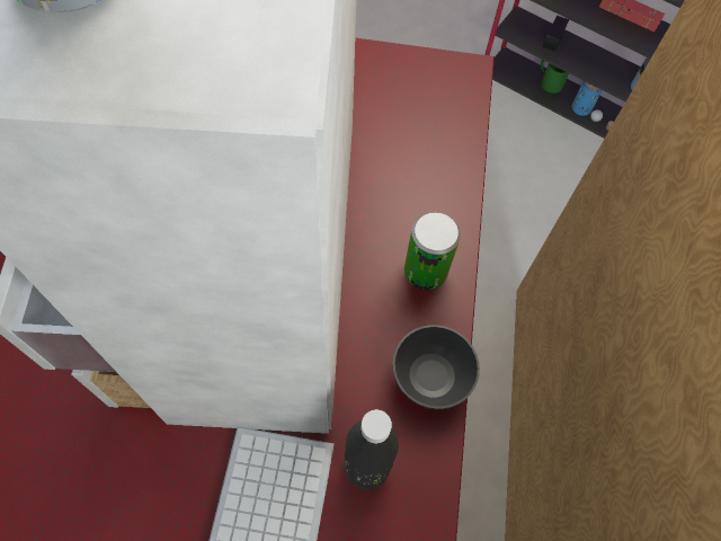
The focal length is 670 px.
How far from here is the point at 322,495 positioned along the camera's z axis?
84.4 cm

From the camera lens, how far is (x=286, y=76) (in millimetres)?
340

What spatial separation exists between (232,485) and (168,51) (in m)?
0.632

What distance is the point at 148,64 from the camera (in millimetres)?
341

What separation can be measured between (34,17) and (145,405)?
61.9cm

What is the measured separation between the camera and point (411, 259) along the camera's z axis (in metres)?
0.935

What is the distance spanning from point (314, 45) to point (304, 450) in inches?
24.62

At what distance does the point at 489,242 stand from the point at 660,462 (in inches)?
49.54

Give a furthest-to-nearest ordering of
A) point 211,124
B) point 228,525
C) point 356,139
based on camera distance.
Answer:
point 356,139 > point 228,525 > point 211,124

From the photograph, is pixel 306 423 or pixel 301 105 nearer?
pixel 301 105

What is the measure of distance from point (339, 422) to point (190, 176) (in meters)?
0.602

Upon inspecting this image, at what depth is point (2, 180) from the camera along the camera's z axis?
0.372m

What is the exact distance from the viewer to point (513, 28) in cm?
225.3

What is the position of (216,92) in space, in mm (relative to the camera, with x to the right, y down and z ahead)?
(-72, -89, 334)

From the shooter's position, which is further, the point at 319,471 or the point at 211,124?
the point at 319,471

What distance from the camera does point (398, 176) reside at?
1.080m

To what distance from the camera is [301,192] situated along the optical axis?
0.367 m

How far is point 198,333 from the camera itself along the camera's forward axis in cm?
57.3

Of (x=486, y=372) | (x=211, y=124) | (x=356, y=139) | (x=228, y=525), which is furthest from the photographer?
(x=486, y=372)

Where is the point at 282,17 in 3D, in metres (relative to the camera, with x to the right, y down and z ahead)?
(-0.042, -0.136, 0.358)

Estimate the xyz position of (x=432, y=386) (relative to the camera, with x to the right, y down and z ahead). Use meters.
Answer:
(0.099, 0.160, 0.922)

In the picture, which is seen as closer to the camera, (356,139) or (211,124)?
(211,124)

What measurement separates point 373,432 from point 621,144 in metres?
0.862
